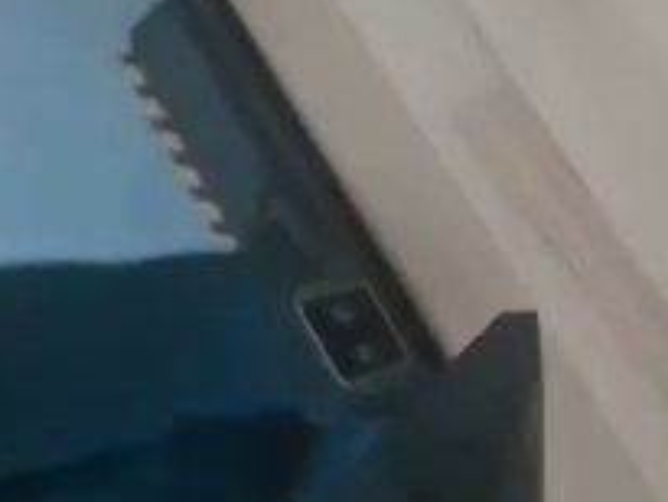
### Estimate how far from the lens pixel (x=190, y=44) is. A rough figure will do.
52cm from the camera.

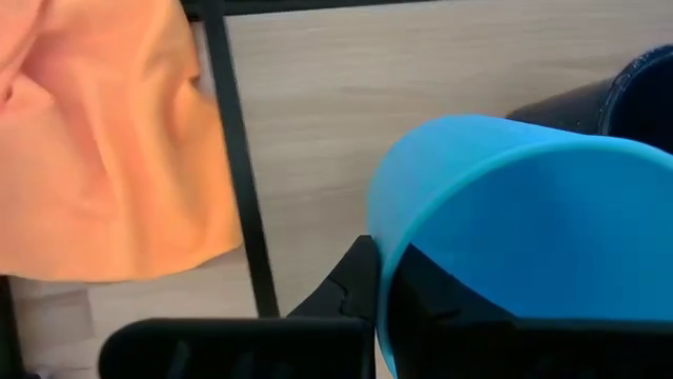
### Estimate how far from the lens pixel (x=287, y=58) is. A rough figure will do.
21cm from the camera.

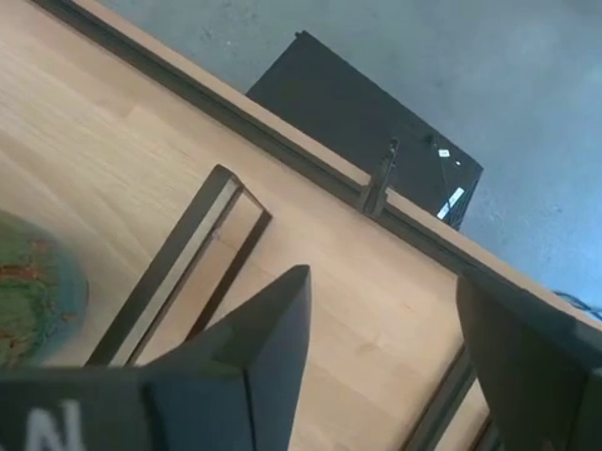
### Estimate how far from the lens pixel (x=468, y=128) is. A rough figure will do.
133cm from the camera.

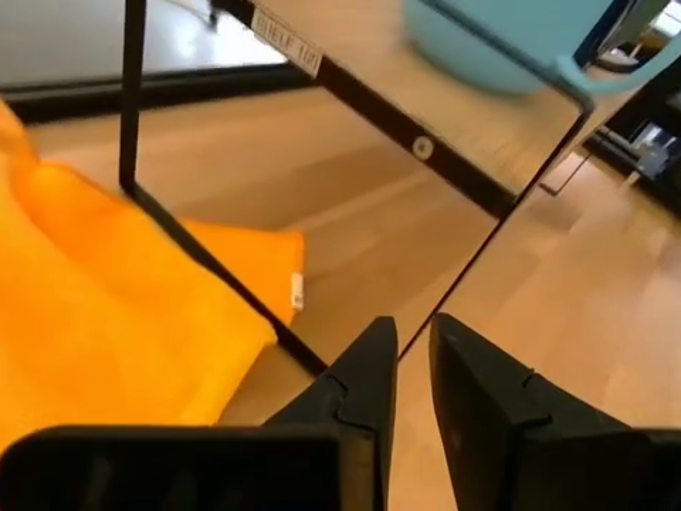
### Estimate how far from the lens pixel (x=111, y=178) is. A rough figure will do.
29cm from the camera.

